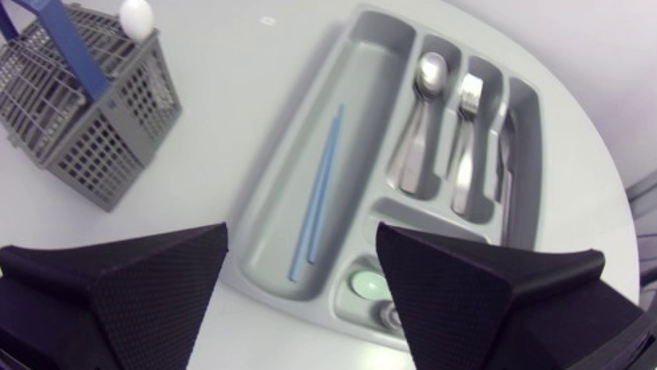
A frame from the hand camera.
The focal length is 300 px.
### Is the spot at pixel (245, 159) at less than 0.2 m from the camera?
No.

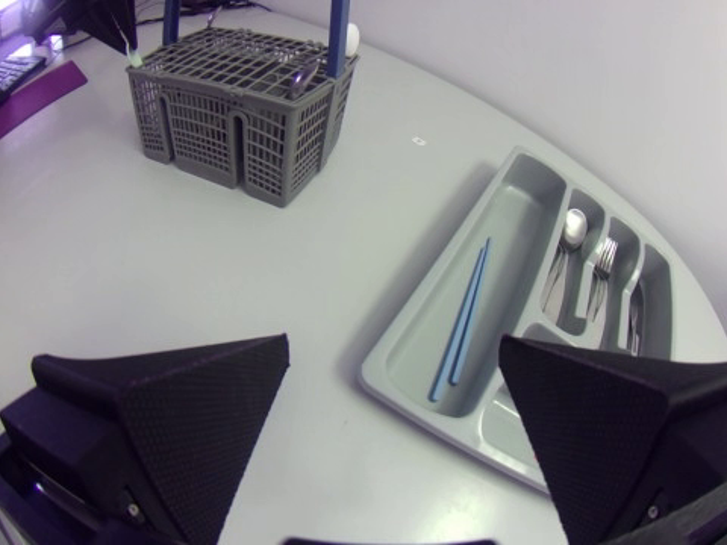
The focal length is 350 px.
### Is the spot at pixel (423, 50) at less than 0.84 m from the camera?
Yes.

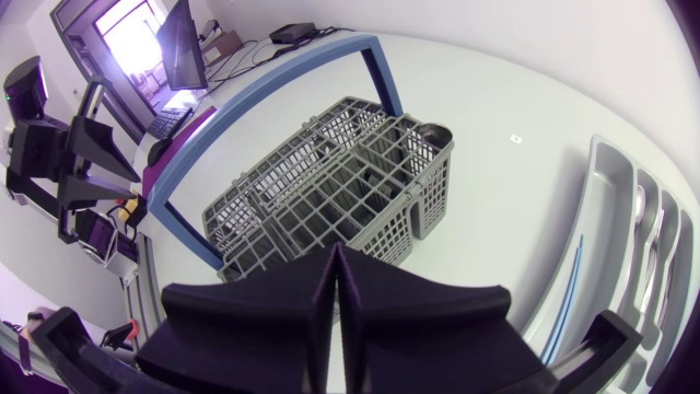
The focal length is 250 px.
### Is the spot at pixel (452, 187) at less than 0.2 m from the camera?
No.

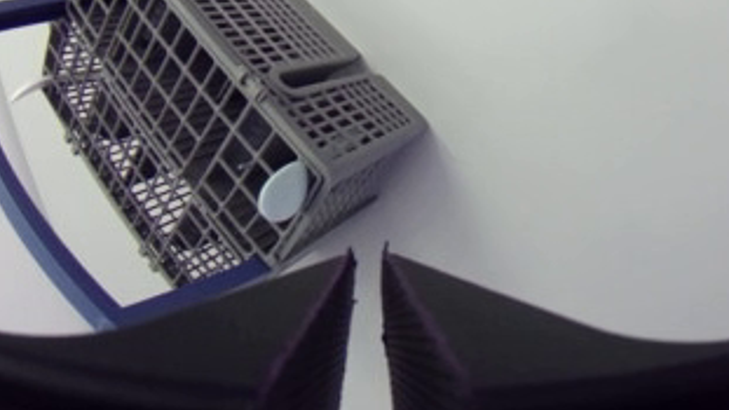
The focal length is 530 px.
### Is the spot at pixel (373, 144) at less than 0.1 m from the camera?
No.

